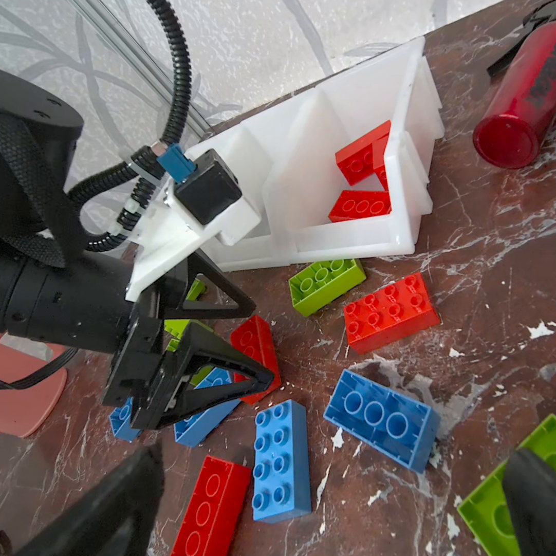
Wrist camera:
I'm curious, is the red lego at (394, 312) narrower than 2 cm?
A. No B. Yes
A. No
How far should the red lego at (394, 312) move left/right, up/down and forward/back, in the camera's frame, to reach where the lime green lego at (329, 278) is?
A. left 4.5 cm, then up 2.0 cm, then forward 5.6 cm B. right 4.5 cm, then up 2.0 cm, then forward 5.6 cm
A. left 4.5 cm, then up 2.0 cm, then forward 5.6 cm
